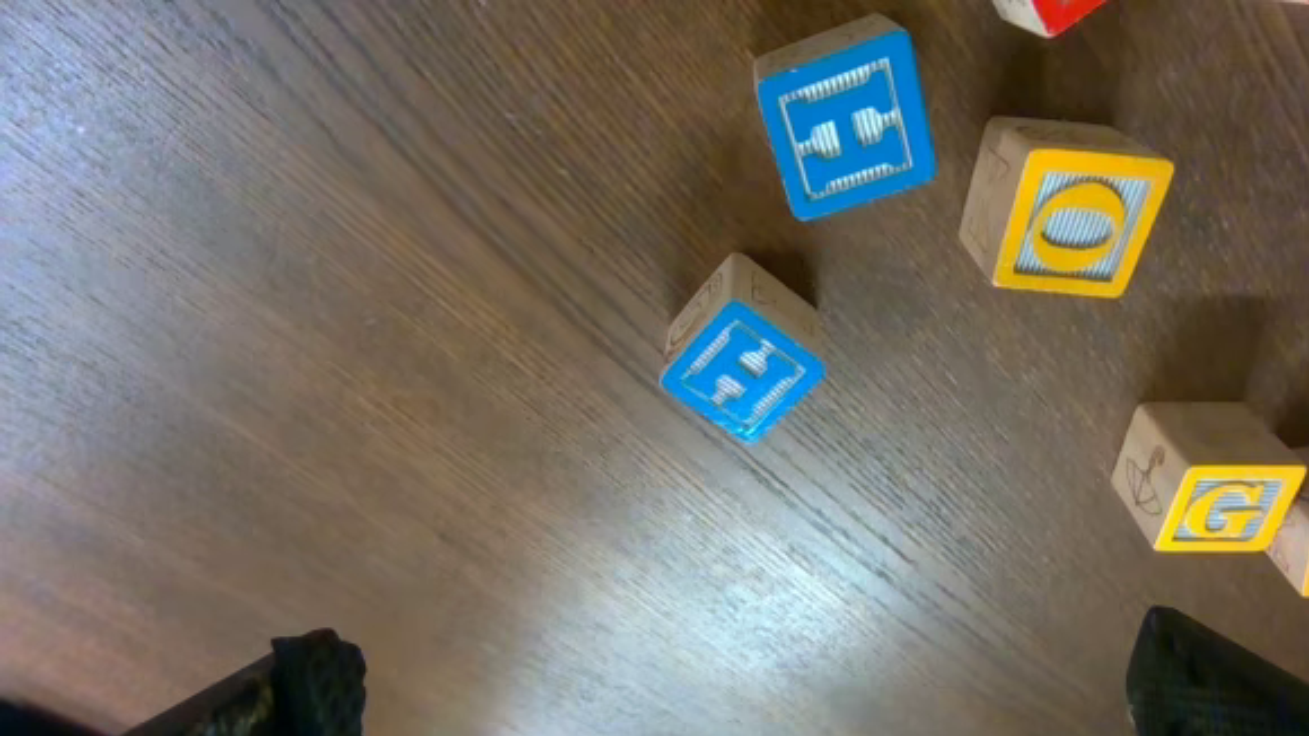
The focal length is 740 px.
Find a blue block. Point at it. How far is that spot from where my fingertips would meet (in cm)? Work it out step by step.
Where the fingertips would meet: at (716, 667), depth: about 9.5 cm
Blue block: at (745, 371), depth: about 17.5 cm
Forward = object depth - fingertip depth = 17.5 - 9.5 = 8.0 cm
Right of the fingertips: about 0.6 cm
Down from the fingertips: about -4.2 cm
Total distance = sqrt(forward^2 + right^2 + down^2) = sqrt(8.0^2 + 0.6^2 + (-4.2)^2) = 9.1 cm
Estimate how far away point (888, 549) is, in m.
0.247
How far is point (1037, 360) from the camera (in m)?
0.205
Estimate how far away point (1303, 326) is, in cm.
19.6
